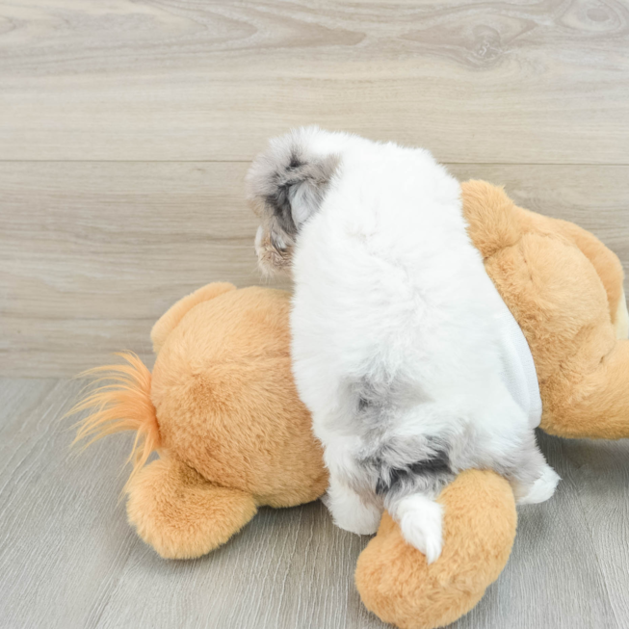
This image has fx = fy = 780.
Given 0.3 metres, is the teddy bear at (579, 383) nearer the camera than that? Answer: no
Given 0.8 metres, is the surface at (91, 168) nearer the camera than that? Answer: yes
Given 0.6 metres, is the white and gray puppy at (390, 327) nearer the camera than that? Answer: yes
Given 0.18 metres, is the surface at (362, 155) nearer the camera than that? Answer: no
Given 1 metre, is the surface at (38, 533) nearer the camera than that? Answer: yes
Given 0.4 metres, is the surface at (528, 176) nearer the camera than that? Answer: no
